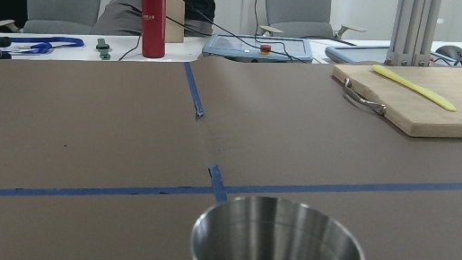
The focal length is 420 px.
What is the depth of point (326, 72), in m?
0.70
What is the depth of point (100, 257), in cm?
27.4
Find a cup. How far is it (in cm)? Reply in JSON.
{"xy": [257, 246], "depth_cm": 14.3}
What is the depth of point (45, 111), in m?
0.50
